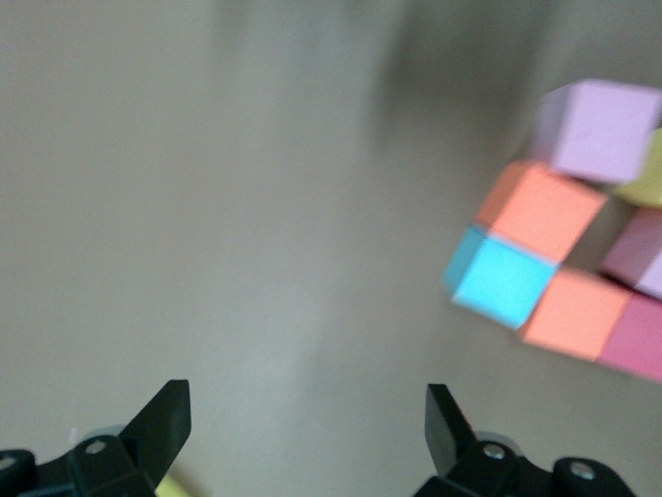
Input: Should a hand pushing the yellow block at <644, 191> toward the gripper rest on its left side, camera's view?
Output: No.
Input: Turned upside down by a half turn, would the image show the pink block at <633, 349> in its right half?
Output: No.
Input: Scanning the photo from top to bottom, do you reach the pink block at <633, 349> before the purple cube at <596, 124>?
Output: No.
